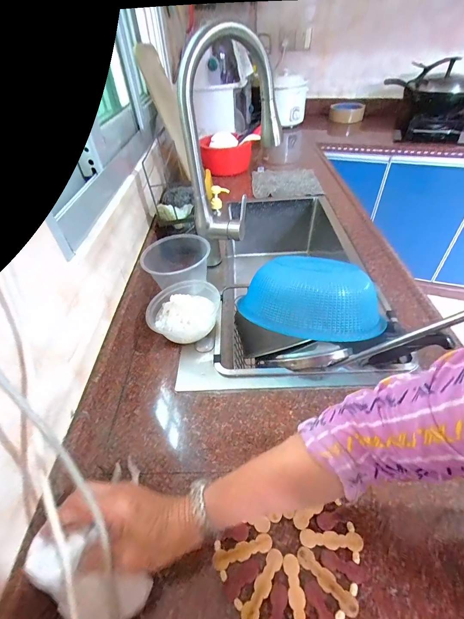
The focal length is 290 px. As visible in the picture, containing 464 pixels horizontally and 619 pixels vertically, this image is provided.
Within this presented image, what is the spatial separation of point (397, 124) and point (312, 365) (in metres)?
1.462

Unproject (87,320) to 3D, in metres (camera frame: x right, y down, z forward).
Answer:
(-0.208, 0.016, 0.419)

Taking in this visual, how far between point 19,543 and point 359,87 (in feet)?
6.625

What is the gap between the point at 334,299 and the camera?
470mm

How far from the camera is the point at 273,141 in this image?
0.659 metres

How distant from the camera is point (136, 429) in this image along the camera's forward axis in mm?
434

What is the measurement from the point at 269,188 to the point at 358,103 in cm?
84.8

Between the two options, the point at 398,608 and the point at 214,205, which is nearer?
the point at 398,608

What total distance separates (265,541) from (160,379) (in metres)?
0.271

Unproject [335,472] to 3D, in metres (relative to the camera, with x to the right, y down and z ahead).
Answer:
(0.091, 0.144, 0.258)

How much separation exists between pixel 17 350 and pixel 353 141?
1.864m

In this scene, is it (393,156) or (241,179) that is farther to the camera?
(393,156)

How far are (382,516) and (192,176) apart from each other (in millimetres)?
610

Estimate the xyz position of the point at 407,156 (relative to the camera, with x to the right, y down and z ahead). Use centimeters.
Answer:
(72.7, -63.5, 121.4)

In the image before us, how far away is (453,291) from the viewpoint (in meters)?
1.562

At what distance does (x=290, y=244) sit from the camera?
42.48 inches

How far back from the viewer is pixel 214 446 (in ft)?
1.343

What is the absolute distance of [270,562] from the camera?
1.031 feet

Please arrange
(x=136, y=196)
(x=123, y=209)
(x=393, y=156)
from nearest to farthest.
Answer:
(x=123, y=209), (x=136, y=196), (x=393, y=156)

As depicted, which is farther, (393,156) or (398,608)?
(393,156)

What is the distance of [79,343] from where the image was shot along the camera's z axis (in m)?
0.393

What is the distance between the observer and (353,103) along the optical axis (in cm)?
139.9

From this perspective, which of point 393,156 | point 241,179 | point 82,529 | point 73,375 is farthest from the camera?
point 393,156
